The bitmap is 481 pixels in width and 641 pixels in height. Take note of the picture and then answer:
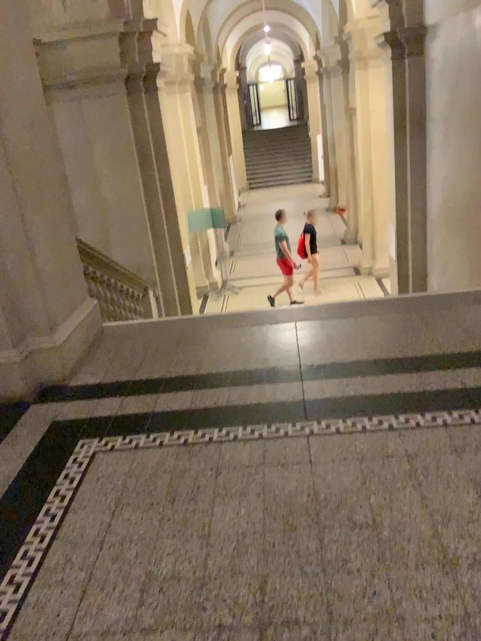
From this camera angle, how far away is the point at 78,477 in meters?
2.60

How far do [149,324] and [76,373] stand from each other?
79 centimetres

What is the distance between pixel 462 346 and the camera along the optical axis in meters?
3.35

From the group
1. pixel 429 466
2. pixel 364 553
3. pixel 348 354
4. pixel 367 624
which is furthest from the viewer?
pixel 348 354

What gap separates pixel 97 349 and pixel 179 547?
2.08 m

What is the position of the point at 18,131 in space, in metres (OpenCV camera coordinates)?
(-1.27, -1.08, 3.29)

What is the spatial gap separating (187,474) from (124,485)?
27 centimetres

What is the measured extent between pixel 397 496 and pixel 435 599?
481mm

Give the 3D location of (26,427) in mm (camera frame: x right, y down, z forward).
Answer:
(-1122, 565, 3057)

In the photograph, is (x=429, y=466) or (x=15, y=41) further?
(x=15, y=41)

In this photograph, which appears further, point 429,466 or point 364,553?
point 429,466

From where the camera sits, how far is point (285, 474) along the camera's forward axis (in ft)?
8.01

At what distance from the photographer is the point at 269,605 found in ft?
6.04

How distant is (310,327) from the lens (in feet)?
12.8

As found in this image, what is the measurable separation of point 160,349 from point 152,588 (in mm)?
2048

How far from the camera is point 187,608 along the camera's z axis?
1865mm

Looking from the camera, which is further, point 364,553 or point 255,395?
point 255,395

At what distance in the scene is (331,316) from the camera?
4011 mm

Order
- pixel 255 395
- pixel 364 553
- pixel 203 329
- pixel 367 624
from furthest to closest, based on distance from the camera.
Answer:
pixel 203 329, pixel 255 395, pixel 364 553, pixel 367 624

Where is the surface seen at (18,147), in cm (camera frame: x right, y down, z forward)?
(-127, -99, 328)

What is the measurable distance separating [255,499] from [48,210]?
217cm

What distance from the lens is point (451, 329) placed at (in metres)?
3.57

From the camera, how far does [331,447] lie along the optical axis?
2574mm
